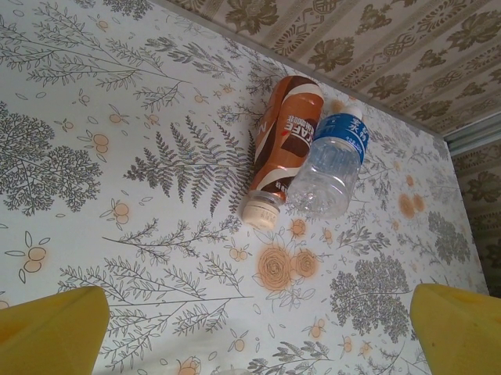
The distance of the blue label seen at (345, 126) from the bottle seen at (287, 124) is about 8.4 cm.
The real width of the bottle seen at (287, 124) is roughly 5.0 cm.
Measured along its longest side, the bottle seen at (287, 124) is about 16.6 cm.
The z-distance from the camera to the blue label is 34.2 cm.
